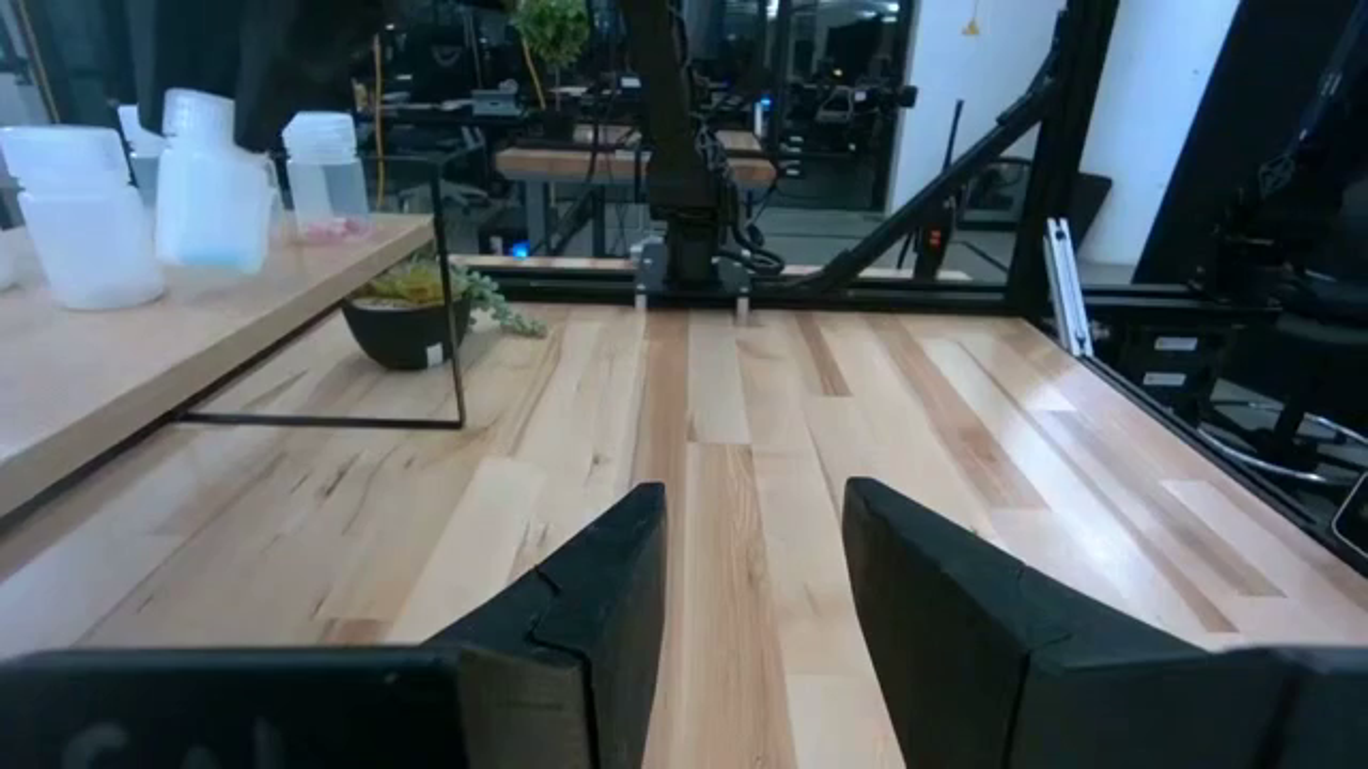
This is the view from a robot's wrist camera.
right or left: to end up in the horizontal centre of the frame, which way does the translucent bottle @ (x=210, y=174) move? right
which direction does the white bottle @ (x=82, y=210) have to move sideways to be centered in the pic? right
